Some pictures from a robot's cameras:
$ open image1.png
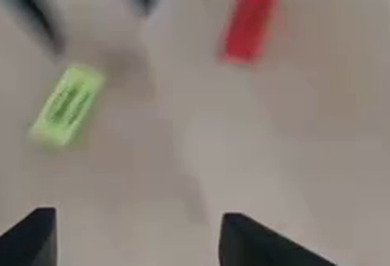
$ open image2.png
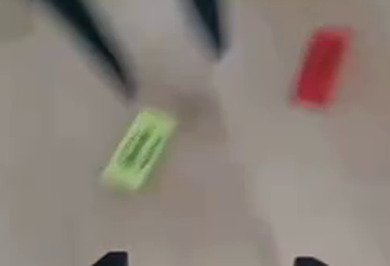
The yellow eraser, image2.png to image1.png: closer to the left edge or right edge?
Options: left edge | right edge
left edge
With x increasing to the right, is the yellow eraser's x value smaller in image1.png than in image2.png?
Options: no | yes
yes
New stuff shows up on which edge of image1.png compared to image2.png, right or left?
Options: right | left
right
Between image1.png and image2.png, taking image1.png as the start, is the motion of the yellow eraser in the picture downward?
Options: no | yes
yes
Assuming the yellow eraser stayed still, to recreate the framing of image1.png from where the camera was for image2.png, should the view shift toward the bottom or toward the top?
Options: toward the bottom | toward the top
toward the bottom
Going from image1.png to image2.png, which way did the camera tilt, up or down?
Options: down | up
up
